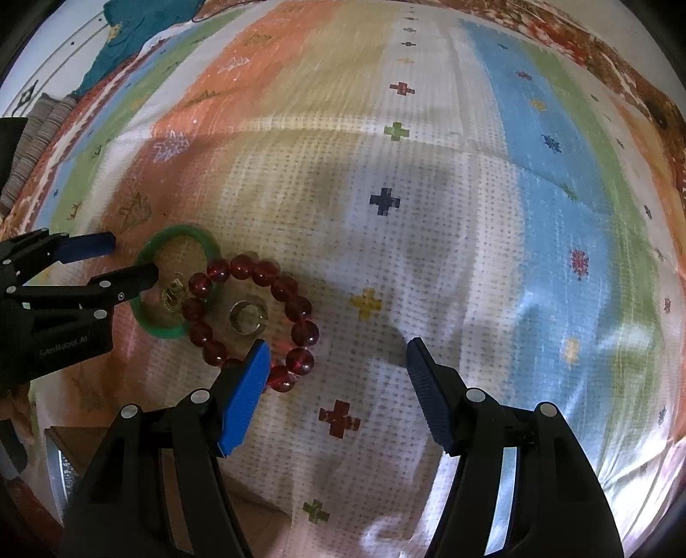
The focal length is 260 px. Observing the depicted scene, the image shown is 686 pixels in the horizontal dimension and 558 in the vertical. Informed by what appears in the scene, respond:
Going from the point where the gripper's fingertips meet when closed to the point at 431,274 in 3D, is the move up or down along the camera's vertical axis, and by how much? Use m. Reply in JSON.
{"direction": "up", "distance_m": 0.040}

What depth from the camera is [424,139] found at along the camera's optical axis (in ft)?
0.490

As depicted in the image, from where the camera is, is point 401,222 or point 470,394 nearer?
point 470,394

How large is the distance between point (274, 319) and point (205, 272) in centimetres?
5.3

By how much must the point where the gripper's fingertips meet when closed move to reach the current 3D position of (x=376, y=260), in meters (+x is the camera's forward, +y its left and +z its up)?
(0.003, -0.016, 0.047)

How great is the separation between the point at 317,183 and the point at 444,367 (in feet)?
0.387

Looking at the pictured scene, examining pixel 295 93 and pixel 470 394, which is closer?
pixel 470 394

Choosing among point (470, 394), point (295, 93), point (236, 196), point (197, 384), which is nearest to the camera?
point (470, 394)

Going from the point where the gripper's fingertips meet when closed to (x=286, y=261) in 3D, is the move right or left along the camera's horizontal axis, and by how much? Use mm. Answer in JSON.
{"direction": "left", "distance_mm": 30}

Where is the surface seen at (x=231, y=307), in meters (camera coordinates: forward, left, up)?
(0.133, 0.060, -0.014)

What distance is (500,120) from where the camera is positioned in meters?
0.156

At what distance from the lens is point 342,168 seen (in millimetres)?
148

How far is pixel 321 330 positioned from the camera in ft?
0.414

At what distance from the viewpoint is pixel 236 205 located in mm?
149

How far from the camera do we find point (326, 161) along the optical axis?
150 millimetres

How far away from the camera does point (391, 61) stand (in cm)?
18.1

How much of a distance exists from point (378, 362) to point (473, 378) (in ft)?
0.164

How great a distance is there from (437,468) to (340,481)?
48 mm

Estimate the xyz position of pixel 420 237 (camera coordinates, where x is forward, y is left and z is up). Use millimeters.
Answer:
(134, -41, 23)

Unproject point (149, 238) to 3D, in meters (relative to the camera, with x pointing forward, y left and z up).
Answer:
(0.149, 0.137, 0.030)

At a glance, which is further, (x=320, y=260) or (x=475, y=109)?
(x=475, y=109)

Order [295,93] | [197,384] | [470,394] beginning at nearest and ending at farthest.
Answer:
1. [470,394]
2. [197,384]
3. [295,93]

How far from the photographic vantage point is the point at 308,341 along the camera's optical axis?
121 mm

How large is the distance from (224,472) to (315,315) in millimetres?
108

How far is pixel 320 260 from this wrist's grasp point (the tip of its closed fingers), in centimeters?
4.9

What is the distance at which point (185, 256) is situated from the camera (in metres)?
0.144

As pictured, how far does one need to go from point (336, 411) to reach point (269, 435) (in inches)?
1.52
